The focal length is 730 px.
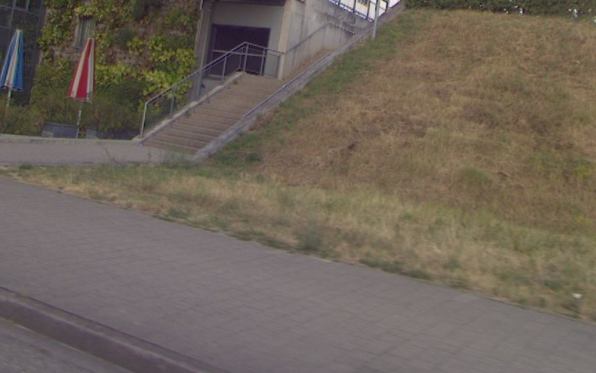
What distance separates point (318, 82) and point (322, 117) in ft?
7.52

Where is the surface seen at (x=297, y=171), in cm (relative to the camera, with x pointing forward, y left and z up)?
(1508, 2, 32)

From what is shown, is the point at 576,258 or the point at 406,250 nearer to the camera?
the point at 406,250

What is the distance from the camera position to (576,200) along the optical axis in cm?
1376

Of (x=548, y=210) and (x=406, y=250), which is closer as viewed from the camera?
(x=406, y=250)

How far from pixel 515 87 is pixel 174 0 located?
1328 cm

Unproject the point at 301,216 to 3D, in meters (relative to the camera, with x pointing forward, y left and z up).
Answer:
(9.55, -0.05, -0.36)

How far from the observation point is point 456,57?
2004 cm

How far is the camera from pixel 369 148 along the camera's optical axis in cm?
1570

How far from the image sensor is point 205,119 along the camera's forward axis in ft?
64.8

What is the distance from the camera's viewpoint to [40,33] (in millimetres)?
29275

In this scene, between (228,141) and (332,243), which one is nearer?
(332,243)

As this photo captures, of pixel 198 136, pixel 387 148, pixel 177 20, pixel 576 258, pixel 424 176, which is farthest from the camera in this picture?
pixel 177 20

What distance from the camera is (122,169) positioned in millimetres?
13112

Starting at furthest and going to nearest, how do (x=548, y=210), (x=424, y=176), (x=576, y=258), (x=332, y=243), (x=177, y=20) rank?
(x=177, y=20)
(x=424, y=176)
(x=548, y=210)
(x=576, y=258)
(x=332, y=243)

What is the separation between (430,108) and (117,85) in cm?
1380

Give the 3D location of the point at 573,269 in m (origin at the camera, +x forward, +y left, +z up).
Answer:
(8.35, -3.07, -0.87)

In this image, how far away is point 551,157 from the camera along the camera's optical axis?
15.1 metres

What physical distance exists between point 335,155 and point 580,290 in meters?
8.63

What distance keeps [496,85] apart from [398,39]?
4013 mm

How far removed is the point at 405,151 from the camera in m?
15.6

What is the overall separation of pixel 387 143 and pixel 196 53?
11763 millimetres

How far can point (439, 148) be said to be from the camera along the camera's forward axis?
615 inches
